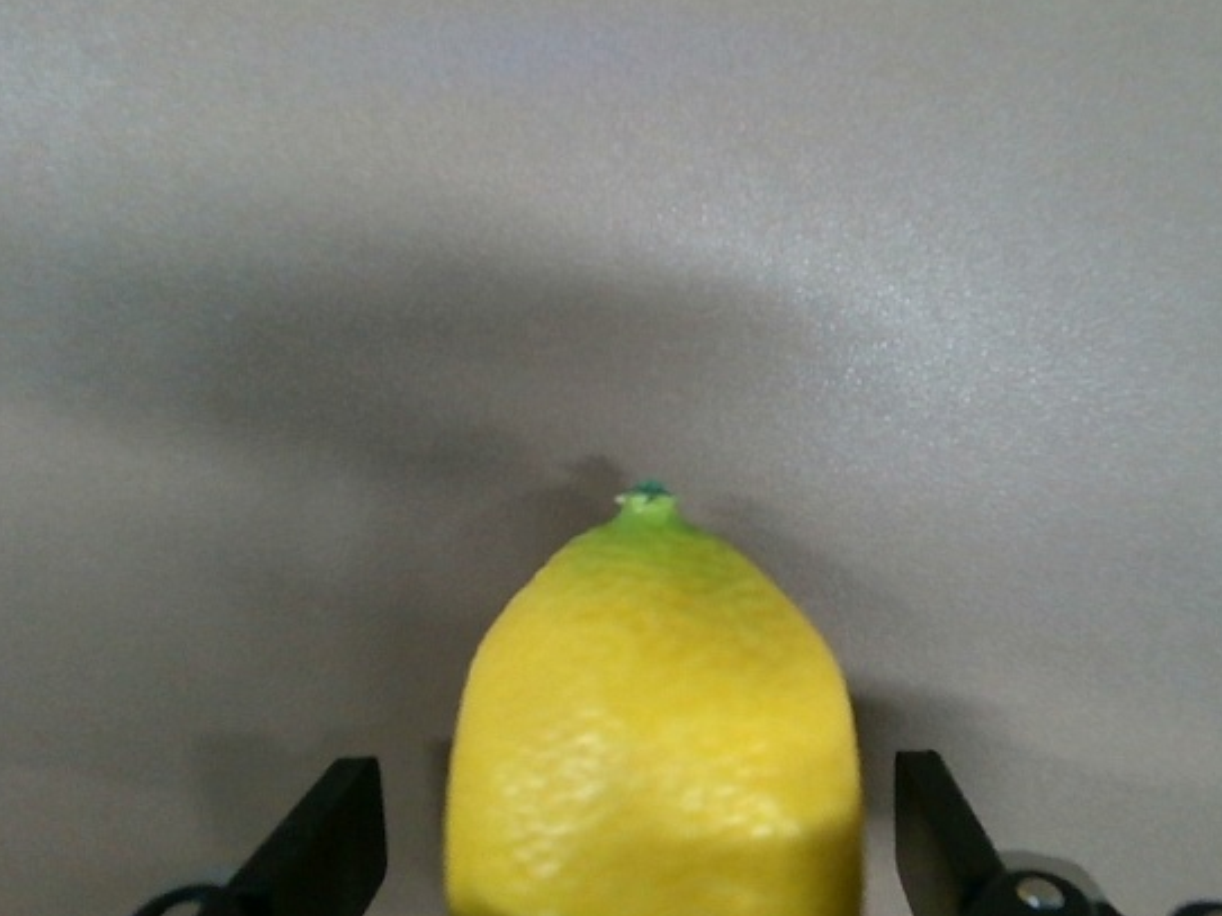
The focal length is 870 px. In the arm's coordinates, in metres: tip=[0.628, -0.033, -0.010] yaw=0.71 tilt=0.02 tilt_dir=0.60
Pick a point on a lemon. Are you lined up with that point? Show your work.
Lemon: pixel (656, 815)
Going straight down, the gripper lands at: (640, 766)
Gap right in the image ≈ 0.004 m
Gap up in the image ≈ 0.025 m (measured parallel to the ground, though from here the point appears below the landing spot)
Image right, in the arm's axes = (cos(yaw), sin(yaw)) = (cos(0.71), sin(0.71)) = (0.758, 0.652)
Image up, in the arm's axes = (-sin(yaw), cos(yaw)) = (-0.652, 0.758)
Move = gap right × image right + gap up × image up = 0.004 × (0.758, 0.652) + 0.025 × (-0.652, 0.758) = (-0.013, 0.022) m
Goal = tip + move = (0.628, -0.033) + (-0.013, 0.022) = (0.615, -0.011) m
Length of the move = √((-0.013)² + 0.022²) = 0.026 m
Lined up (within 0.02 m)? 0.026 ≥ 0.02, so no
